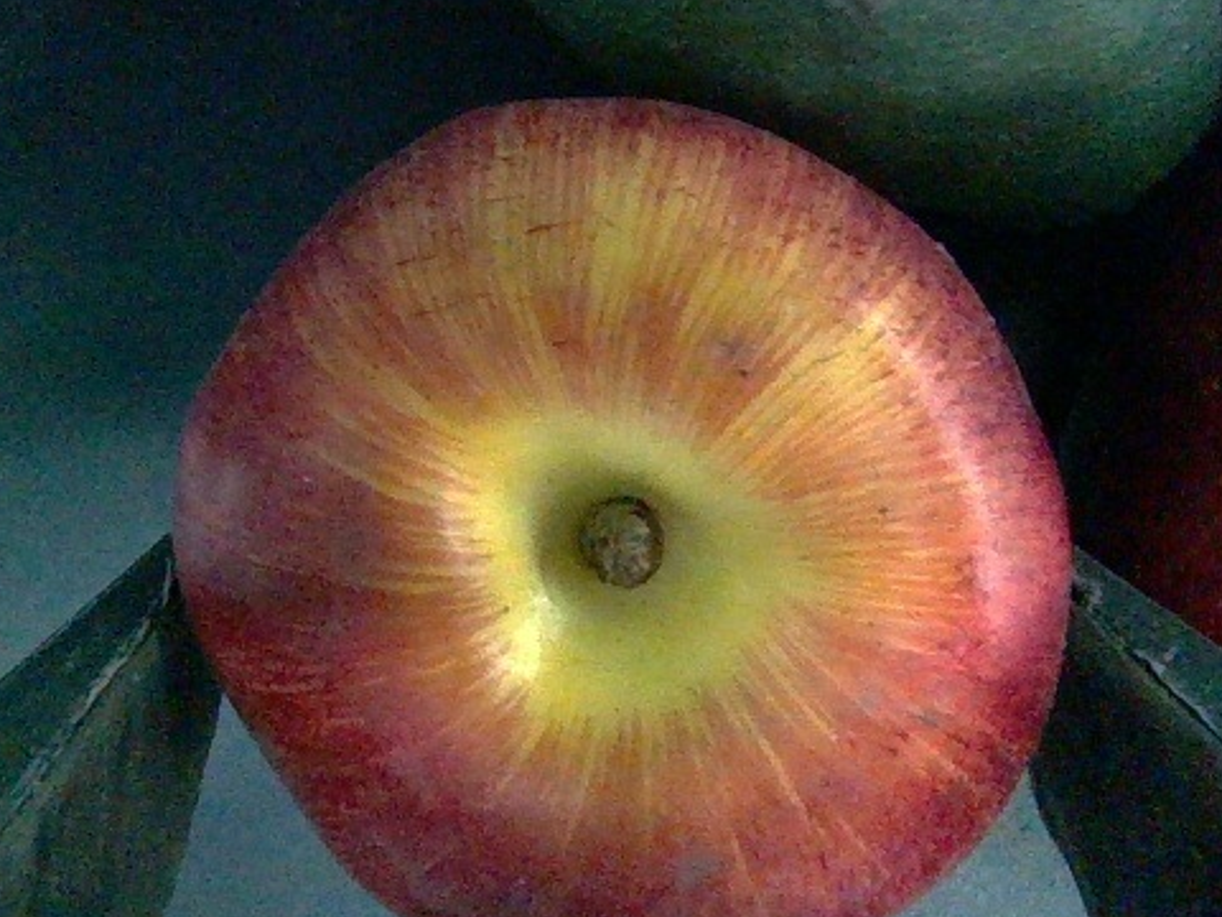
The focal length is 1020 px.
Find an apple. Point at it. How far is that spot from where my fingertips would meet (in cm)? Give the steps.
Where the fingertips would meet: at (609, 551), depth ≈ 10.0 cm
Apple: at (622, 515), depth ≈ 7.2 cm
Ahead = object depth − fingertip depth = 7.2 − 10.0 = -2.8 cm
Right of the fingertips ≈ -0.1 cm
Down from the fingertips ≈ -0.9 cm
Total distance = √(ahead² + right² + down²) = √((-2.8)² + (-0.1)² + (-0.9)²) = 2.9 cm
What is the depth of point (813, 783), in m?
0.068
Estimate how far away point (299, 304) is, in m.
0.075
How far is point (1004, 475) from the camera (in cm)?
7.1
